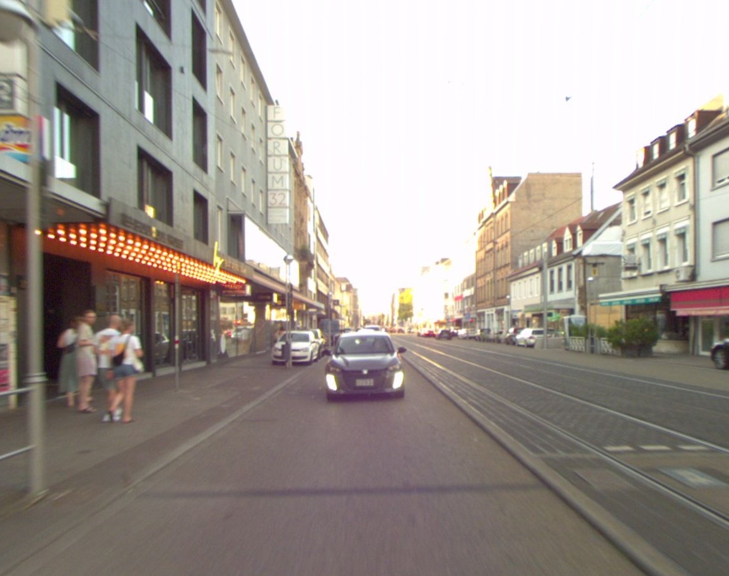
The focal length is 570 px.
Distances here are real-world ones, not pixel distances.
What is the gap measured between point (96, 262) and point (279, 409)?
5920 mm

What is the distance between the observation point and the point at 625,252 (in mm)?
37268

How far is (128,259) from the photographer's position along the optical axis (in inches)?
595

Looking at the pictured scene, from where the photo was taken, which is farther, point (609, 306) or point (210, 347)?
point (609, 306)

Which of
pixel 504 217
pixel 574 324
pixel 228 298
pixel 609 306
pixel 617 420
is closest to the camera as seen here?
pixel 617 420

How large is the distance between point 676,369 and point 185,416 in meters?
18.0

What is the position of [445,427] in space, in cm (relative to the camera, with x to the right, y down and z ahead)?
(134, 230, 924)

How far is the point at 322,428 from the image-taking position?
9511 millimetres

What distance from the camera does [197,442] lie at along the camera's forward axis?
8464mm

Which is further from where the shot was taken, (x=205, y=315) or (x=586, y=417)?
(x=205, y=315)

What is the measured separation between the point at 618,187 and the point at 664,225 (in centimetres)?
591

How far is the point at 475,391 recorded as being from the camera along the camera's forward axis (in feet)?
44.5

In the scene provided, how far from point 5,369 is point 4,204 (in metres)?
3.36

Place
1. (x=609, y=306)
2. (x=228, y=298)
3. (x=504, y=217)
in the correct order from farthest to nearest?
(x=504, y=217) → (x=609, y=306) → (x=228, y=298)

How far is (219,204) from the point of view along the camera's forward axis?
25298 millimetres

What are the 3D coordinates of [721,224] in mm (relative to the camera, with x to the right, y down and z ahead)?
(16894, -2919, 27273)

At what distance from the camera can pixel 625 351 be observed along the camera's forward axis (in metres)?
28.5

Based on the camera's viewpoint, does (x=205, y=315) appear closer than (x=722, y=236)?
Yes

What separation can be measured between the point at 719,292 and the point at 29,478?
2638cm

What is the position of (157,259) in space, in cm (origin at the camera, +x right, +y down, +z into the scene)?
(-531, -69, 1497)

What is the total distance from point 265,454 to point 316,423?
7.60ft

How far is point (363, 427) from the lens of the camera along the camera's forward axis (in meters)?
9.41

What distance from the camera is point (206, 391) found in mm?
14945
